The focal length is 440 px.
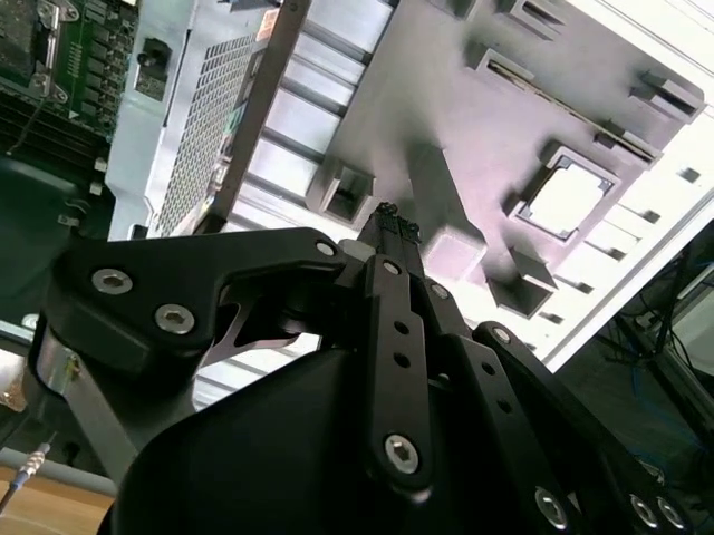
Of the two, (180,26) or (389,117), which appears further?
(389,117)

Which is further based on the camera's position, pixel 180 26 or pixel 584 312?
pixel 584 312

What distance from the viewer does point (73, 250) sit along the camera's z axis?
76 mm

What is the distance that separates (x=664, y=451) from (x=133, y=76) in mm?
2270

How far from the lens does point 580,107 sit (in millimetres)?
308

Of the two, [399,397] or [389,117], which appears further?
[389,117]

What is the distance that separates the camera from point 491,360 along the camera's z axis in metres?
0.10

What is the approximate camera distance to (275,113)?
1.065 ft

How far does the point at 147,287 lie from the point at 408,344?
0.05 m

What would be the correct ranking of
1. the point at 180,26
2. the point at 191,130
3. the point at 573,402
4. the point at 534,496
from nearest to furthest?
the point at 534,496
the point at 573,402
the point at 180,26
the point at 191,130

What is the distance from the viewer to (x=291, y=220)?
0.37m

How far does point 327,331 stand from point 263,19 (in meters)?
0.21

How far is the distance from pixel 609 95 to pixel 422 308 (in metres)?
0.27

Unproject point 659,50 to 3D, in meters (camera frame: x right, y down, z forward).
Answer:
(0.203, -0.143, 0.291)

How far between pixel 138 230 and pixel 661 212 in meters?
0.38

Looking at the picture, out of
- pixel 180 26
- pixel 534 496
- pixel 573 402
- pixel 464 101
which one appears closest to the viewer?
pixel 534 496

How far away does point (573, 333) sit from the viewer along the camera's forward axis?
16.62 inches

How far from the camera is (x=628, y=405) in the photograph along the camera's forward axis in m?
1.65

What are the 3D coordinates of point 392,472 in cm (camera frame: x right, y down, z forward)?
(0.5, 2.8, 5.9)

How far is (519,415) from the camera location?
8.3cm

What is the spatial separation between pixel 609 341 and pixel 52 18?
126.7 centimetres

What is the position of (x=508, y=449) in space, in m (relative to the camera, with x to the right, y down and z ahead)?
(0.025, 0.030, 0.072)

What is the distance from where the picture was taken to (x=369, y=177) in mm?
334
